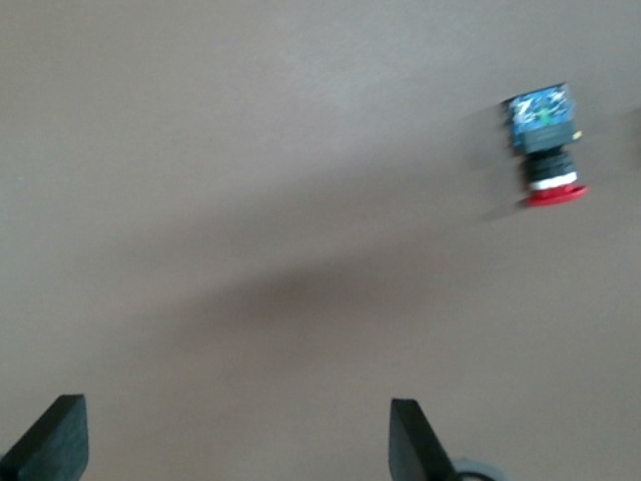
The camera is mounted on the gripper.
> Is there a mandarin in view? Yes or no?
No.
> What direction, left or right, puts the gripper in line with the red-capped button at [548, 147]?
Right.
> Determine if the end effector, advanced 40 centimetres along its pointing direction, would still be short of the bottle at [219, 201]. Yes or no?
No bottle in view, so I can't say.
